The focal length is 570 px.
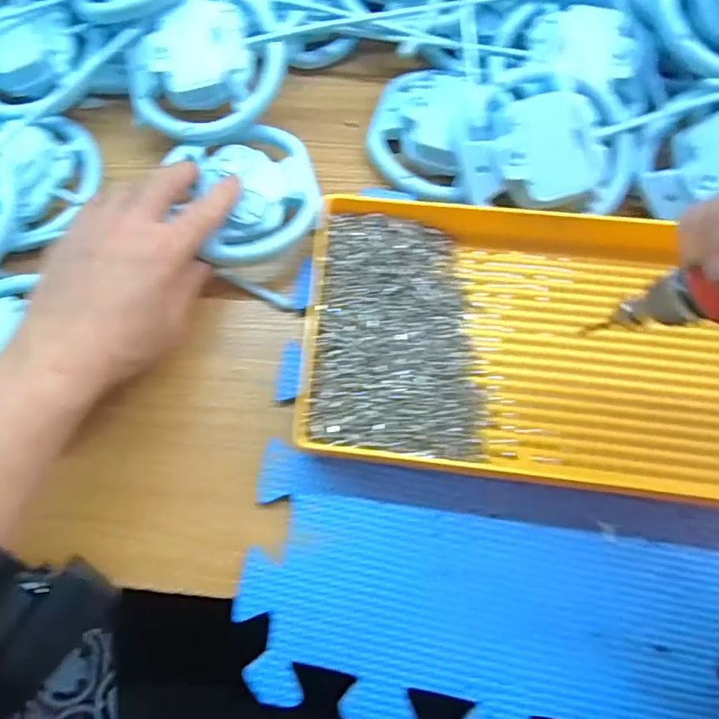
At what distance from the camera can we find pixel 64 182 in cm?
34.1

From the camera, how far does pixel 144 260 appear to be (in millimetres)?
265

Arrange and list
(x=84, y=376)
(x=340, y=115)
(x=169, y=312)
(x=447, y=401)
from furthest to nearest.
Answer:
(x=340, y=115), (x=447, y=401), (x=169, y=312), (x=84, y=376)

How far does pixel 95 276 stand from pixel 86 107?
0.202m

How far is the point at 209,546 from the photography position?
0.303 m

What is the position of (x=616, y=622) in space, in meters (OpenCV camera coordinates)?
(0.121, 0.125, 0.315)

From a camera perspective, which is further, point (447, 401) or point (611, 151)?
point (611, 151)

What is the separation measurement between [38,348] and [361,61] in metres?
0.324

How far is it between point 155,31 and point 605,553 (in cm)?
39.1

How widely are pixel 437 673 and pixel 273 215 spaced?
9.99 inches

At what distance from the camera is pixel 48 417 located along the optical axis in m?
0.234

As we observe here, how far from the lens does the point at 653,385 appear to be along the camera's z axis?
0.340 metres

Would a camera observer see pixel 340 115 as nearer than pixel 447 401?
No

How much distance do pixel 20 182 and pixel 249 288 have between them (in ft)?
0.521

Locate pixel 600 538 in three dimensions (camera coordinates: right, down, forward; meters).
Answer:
(0.118, 0.087, 0.321)

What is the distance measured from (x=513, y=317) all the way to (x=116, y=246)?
224mm

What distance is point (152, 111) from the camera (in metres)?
0.338

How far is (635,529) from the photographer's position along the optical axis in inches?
12.80

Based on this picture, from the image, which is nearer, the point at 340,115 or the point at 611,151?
the point at 611,151

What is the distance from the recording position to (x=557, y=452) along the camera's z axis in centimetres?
32.0

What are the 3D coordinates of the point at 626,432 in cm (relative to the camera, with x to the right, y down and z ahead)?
(13.8, 3.5, 33.1)

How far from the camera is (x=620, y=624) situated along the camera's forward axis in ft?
1.032

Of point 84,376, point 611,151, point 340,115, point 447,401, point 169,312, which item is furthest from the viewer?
point 340,115
